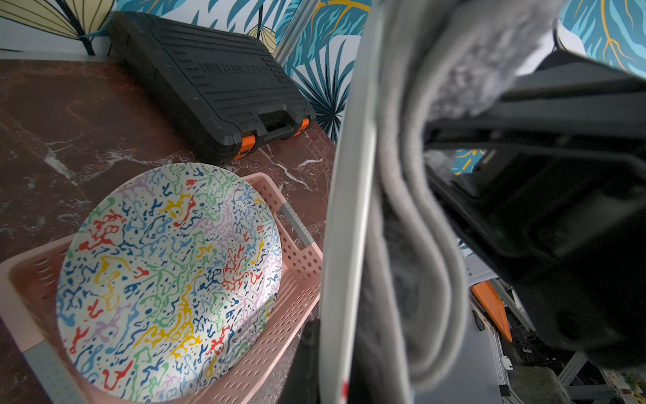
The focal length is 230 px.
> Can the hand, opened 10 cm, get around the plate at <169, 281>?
No.
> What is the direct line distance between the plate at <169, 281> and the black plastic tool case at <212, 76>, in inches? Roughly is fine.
Roughly 14 in.
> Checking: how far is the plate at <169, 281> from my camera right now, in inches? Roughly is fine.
Roughly 10 in.
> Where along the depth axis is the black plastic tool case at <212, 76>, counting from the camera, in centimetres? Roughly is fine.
Roughly 44 cm.
